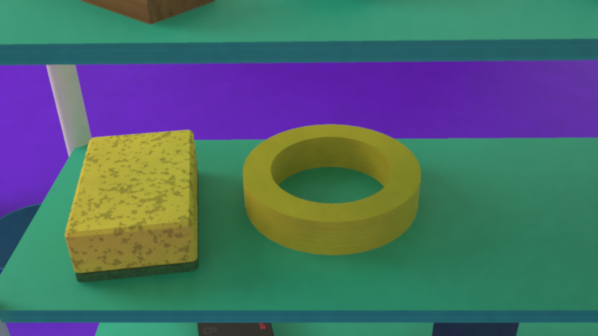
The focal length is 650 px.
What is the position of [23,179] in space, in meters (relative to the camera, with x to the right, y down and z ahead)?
(-0.422, 0.017, 0.998)

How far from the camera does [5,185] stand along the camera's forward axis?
0.983 meters

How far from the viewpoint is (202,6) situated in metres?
0.294

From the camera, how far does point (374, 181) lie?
0.436 m

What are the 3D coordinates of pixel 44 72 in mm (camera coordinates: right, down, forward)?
(-517, -194, 1324)

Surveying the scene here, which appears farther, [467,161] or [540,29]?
[467,161]

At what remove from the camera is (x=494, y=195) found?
0.421 meters

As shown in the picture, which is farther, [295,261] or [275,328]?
[275,328]

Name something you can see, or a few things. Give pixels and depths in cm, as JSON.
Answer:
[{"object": "sponge", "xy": [135, 207], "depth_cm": 35.8}]

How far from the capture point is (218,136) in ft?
3.597

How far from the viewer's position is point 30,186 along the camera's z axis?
38.61 inches

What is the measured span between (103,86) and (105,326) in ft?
2.688

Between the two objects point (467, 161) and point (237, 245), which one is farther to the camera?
point (467, 161)

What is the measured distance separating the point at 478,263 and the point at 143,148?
0.703ft

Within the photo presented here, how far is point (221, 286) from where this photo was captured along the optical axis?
13.96 inches

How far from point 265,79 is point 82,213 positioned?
0.949 meters

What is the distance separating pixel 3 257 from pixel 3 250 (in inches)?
0.42

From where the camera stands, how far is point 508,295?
1.133ft
